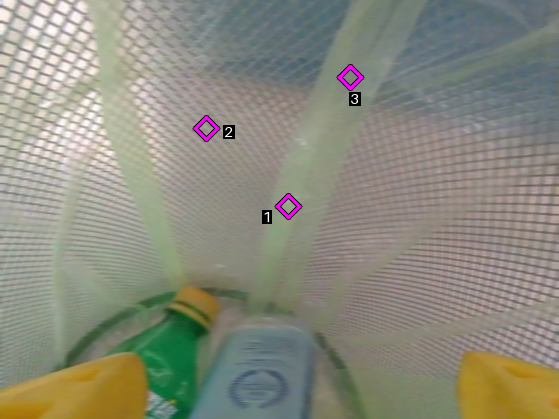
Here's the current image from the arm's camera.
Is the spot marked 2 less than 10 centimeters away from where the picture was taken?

nope

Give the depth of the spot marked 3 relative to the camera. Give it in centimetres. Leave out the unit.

11.8

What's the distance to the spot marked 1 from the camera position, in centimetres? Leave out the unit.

18.4

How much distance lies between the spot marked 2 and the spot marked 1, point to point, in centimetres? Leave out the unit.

5.6

